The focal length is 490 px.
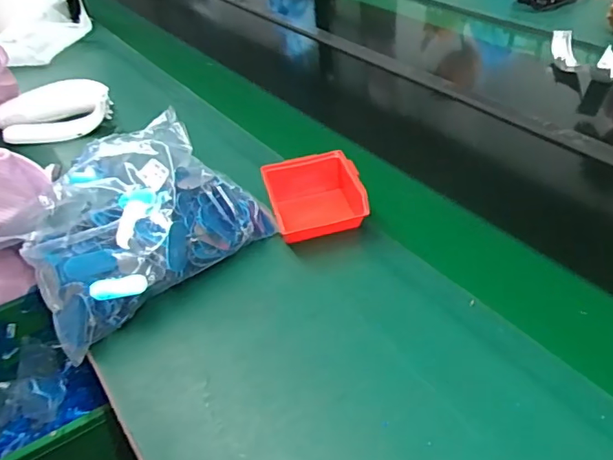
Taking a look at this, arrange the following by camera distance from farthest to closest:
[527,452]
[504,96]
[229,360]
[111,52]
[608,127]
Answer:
1. [504,96]
2. [608,127]
3. [111,52]
4. [229,360]
5. [527,452]

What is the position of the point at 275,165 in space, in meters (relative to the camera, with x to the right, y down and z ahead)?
(-0.040, -0.089, 0.709)

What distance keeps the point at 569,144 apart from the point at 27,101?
3.350ft

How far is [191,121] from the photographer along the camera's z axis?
1001 millimetres

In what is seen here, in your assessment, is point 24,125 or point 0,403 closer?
point 0,403

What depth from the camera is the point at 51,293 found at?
0.601 m

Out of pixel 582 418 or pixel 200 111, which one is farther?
pixel 200 111

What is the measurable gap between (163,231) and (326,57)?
183.3cm

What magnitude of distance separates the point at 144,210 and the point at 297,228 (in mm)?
187

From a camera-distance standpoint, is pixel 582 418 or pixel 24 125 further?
pixel 24 125

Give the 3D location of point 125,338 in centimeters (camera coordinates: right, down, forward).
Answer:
(-20.3, 12.6, 57.8)

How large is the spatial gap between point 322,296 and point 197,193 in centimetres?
20.3

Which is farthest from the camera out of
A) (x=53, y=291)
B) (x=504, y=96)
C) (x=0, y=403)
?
(x=504, y=96)

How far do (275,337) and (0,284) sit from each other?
2.070 feet

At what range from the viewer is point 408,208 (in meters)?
0.688

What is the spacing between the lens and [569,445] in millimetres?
416

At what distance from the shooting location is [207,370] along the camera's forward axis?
53.1 centimetres

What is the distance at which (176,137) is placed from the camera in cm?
71.8

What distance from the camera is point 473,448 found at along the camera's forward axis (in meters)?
0.425

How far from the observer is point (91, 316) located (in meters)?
0.565

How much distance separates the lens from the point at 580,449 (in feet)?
1.349

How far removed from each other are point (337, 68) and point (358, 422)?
1.970 m

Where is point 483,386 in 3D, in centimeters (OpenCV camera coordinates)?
(17.8, 15.7, 46.8)
